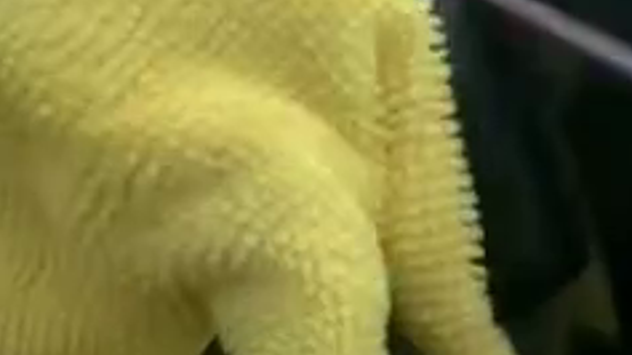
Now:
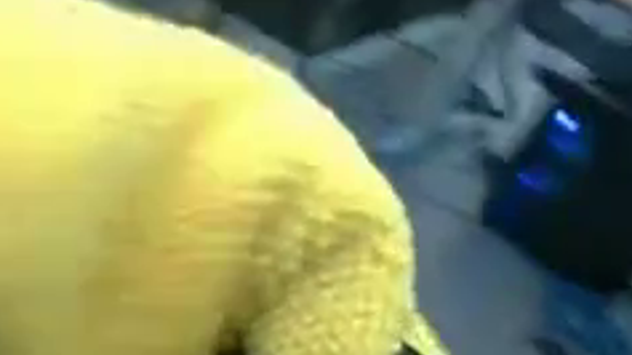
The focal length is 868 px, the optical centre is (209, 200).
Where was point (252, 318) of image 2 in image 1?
moved
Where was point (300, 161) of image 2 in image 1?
moved
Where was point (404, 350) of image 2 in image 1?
on the gripper
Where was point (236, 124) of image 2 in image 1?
moved
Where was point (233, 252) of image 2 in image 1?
moved
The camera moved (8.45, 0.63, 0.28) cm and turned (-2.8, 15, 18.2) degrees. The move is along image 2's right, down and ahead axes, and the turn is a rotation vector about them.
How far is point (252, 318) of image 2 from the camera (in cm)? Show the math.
Same point in image 1: it moved, so can't triangulate
Estimated depth ≈ 8.8 cm
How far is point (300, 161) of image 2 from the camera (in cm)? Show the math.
Same point in image 1: it moved, so can't triangulate
Estimated depth ≈ 8.7 cm
